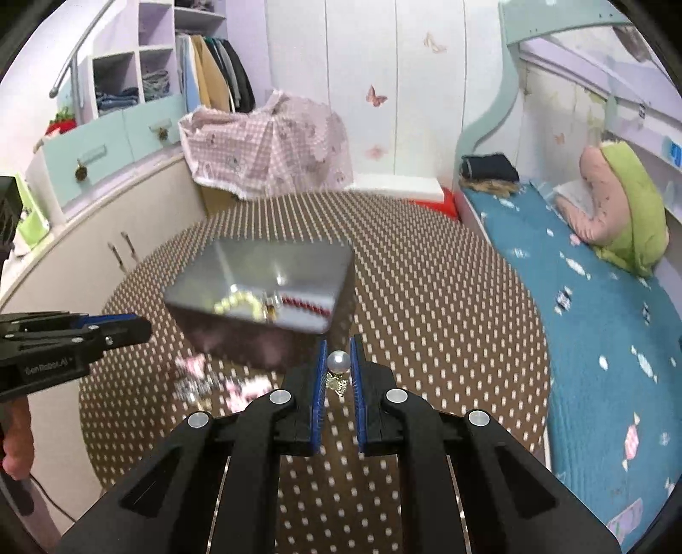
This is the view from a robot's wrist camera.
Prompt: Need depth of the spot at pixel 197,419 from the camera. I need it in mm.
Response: 61 mm

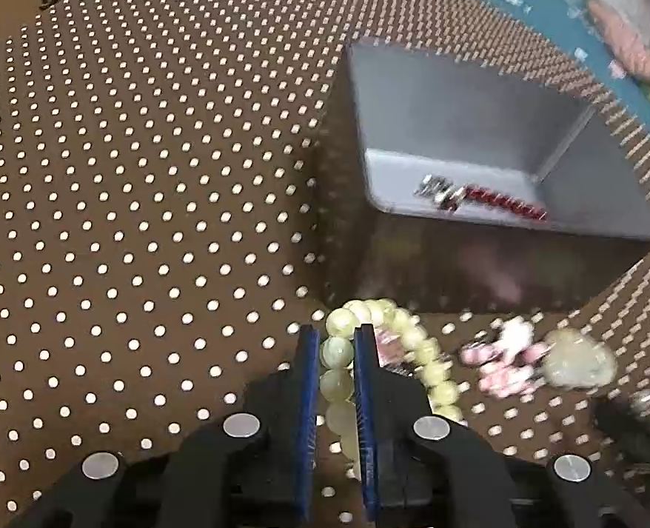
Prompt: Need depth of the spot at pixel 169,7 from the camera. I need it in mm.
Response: 282 mm

